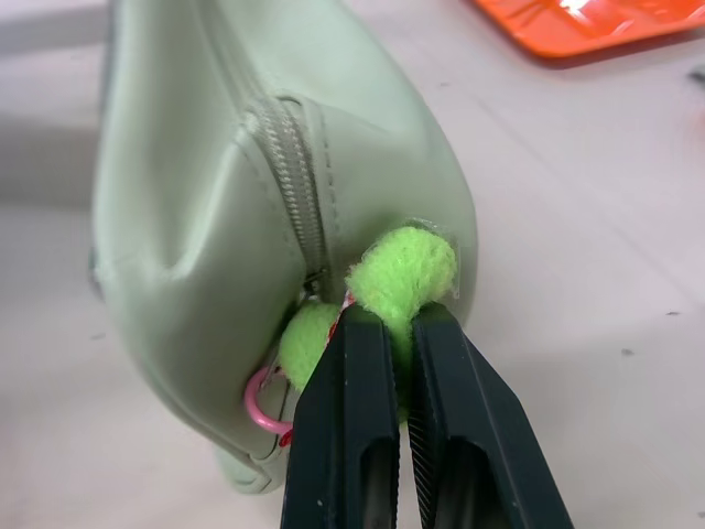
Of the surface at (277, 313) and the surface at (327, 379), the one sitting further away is the surface at (277, 313).
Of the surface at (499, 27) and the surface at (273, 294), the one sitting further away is the surface at (499, 27).
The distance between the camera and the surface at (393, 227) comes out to 9.2 cm.
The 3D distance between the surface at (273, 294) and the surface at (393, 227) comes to 2.9 cm.
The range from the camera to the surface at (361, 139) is 8.6 cm.
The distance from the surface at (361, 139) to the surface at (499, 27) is 43.5 cm.
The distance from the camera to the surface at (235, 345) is 9.2 cm.
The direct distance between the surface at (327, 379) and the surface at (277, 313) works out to 3.2 cm.
